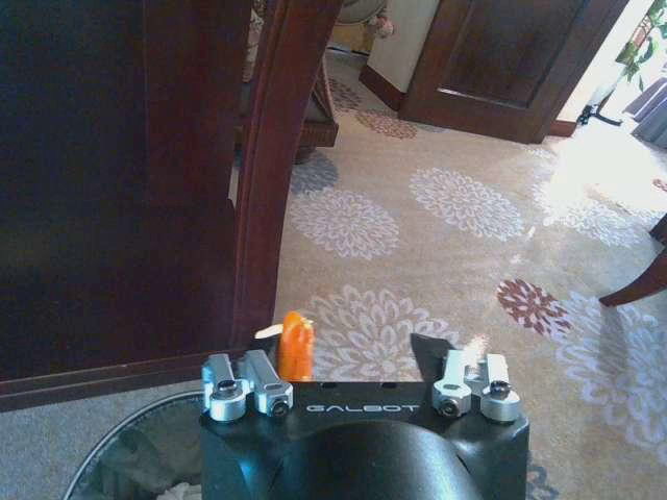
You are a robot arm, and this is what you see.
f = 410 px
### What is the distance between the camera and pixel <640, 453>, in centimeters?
roughly 82.5 centimeters

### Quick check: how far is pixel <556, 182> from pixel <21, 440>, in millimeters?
roughly 2035 millimeters

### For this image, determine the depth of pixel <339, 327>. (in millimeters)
roughly 882 millimeters

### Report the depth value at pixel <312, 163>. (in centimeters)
roughly 140.8 centimeters

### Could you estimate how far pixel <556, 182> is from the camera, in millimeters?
roughly 1846 millimeters

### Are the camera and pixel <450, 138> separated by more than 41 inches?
yep

